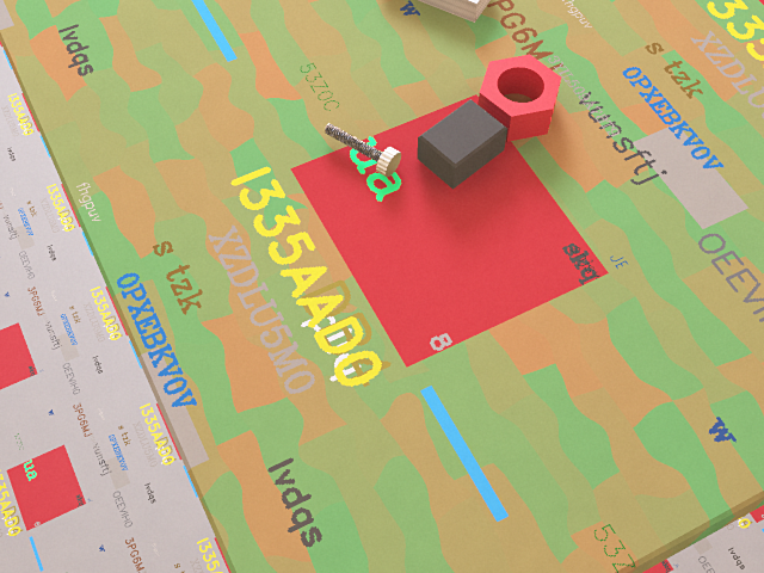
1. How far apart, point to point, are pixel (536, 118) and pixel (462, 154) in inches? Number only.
2
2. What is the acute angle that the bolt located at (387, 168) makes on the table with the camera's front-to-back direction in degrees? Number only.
55
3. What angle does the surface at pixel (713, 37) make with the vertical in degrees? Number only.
90
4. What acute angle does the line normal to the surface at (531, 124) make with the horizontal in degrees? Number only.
0
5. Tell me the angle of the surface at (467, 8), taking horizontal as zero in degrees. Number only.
90
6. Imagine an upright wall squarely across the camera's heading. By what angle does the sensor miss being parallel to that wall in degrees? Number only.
59
